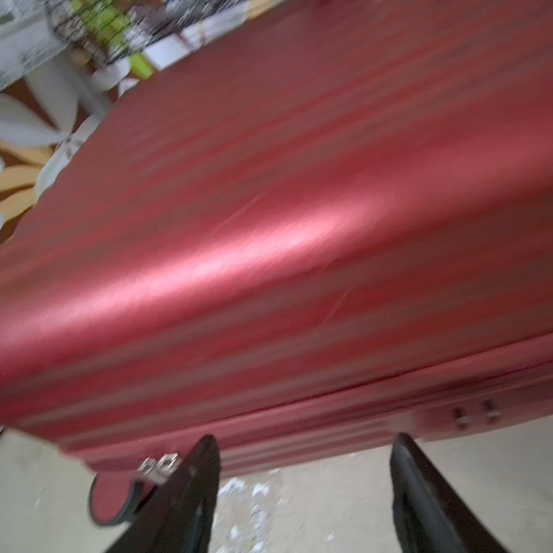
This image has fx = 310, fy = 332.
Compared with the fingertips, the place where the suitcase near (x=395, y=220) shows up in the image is higher.
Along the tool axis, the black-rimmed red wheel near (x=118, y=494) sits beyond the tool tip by 10.9 centimeters.
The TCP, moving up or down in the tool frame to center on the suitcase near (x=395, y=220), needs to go 5.6 centimeters up.
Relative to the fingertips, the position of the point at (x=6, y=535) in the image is lower.
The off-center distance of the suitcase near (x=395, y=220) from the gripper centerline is 3.1 centimeters right.
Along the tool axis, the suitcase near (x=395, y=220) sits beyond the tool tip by 4.1 centimeters.
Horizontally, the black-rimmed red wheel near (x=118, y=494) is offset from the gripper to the left.
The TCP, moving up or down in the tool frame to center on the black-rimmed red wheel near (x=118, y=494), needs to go 21.1 centimeters down.
